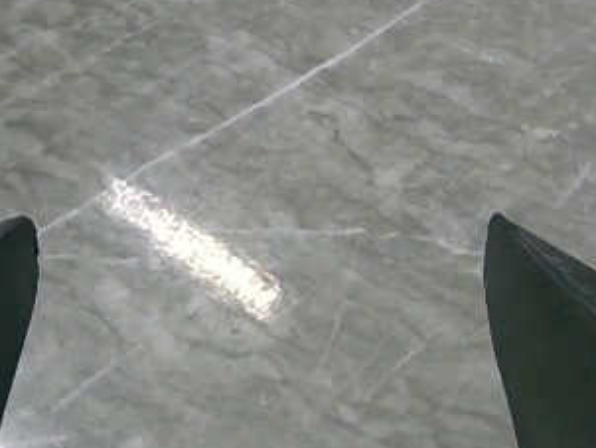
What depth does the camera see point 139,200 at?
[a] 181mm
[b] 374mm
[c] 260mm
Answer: [b]
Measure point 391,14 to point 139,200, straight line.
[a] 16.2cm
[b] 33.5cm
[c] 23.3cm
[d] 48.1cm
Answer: [a]
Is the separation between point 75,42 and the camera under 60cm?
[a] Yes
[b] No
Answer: [a]
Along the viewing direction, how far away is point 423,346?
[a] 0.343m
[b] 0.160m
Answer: [a]
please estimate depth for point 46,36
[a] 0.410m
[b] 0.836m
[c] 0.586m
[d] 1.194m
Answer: [a]
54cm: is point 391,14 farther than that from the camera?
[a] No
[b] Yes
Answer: [a]
